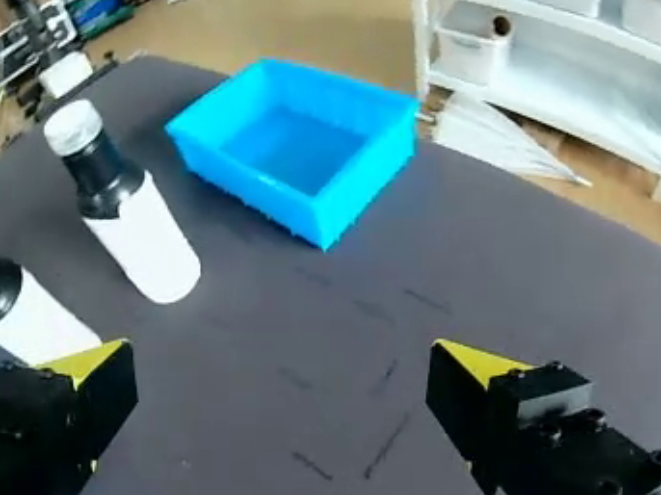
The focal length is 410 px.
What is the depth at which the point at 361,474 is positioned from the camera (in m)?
0.261

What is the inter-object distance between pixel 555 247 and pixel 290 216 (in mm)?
256

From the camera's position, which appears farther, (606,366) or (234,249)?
(234,249)

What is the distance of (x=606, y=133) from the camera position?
1241 mm

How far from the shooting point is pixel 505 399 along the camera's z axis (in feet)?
0.244

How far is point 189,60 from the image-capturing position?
231.5cm

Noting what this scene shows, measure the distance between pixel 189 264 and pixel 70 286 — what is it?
16.3cm

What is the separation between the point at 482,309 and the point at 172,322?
0.273m

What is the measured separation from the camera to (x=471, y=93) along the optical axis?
1.484 m

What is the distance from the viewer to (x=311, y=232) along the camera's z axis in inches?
14.38

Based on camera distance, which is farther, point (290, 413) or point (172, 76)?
point (172, 76)

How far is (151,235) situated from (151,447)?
0.576 feet

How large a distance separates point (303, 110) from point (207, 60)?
2.150 m

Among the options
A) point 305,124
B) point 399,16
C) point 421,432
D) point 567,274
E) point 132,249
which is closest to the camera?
point 421,432

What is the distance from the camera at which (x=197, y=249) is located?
399 millimetres

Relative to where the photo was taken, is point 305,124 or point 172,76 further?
point 172,76

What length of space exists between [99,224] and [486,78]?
60.02 inches

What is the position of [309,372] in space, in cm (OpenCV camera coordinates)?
(-1.6, 10.0, 31.4)

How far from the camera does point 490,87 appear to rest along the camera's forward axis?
4.724ft

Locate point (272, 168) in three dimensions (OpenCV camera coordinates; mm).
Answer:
(-65, -89, 451)

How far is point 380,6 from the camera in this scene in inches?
94.67

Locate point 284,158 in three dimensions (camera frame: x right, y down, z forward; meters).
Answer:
(-0.053, -0.101, 0.458)

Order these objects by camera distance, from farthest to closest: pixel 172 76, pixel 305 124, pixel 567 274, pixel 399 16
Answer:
pixel 399 16 → pixel 172 76 → pixel 305 124 → pixel 567 274
